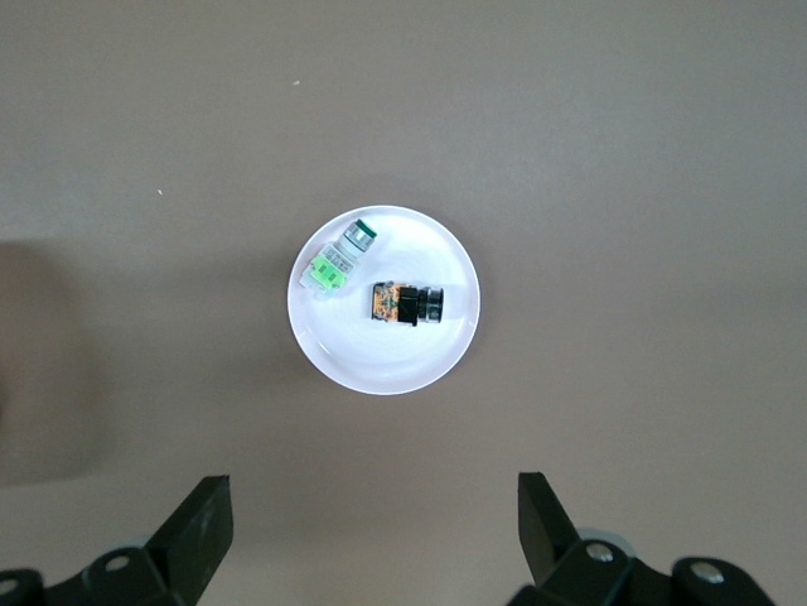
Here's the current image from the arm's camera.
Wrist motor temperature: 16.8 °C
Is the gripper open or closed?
Wide open

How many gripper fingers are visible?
Two gripper fingers are visible.

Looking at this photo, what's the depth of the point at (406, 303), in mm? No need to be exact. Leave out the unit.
456

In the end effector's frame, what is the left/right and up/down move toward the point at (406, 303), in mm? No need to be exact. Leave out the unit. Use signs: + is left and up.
[-14, +27]

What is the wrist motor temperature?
The wrist motor temperature is 16.8 °C.

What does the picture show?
A round white plate holding two small items, one clear and green and the other black and orange, sits on a plain greyish surface in front of two black gripper fingers.

